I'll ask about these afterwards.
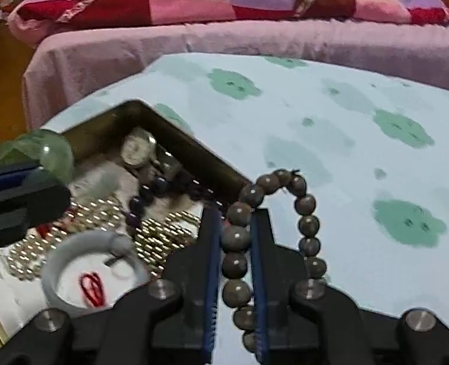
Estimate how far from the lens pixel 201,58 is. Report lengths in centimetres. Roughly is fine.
approximately 42 centimetres
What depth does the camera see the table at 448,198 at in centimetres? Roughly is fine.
approximately 29 centimetres
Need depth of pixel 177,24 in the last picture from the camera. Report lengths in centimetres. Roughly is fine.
approximately 82 centimetres
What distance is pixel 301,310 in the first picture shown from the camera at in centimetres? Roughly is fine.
approximately 8 centimetres
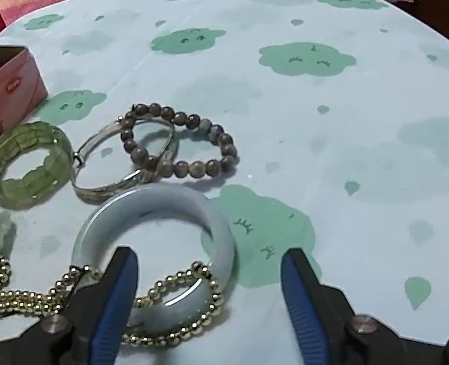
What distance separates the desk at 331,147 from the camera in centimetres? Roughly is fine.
approximately 19 centimetres
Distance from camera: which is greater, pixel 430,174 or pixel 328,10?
pixel 328,10
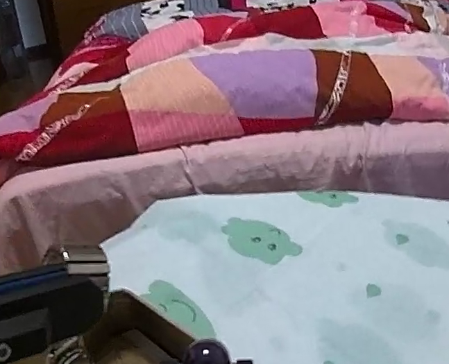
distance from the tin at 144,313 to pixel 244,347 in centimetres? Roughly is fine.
approximately 7 centimetres
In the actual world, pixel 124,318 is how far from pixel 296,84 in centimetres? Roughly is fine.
approximately 72 centimetres
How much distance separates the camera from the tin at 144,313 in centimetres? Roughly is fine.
approximately 23 centimetres
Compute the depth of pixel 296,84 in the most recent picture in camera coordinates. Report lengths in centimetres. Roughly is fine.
approximately 87 centimetres
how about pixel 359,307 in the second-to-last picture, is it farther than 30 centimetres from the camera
no
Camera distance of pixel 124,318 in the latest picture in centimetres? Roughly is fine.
approximately 24 centimetres
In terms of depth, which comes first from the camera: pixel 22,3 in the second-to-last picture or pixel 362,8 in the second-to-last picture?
pixel 362,8 in the second-to-last picture
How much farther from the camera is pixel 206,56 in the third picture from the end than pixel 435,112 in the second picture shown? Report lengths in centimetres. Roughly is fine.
24 centimetres
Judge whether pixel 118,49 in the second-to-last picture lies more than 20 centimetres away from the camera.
yes
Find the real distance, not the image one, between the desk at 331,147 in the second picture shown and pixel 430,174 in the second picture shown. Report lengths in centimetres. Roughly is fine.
approximately 6 centimetres
